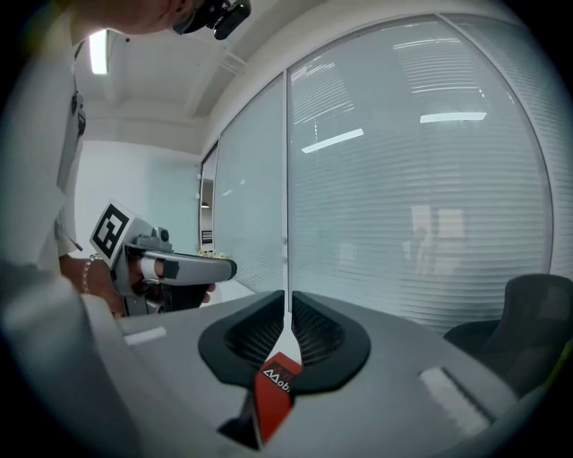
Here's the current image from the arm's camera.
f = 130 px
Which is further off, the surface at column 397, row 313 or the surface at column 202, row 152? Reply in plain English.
The surface at column 202, row 152, it's more distant.

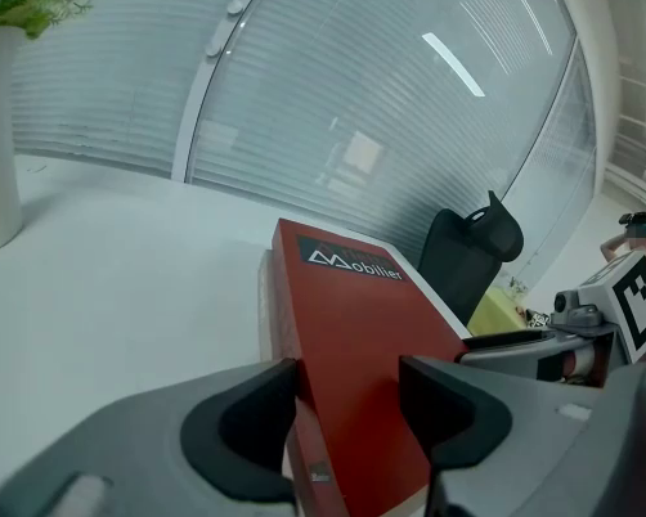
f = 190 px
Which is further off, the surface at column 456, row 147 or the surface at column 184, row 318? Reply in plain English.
The surface at column 456, row 147, it's more distant.

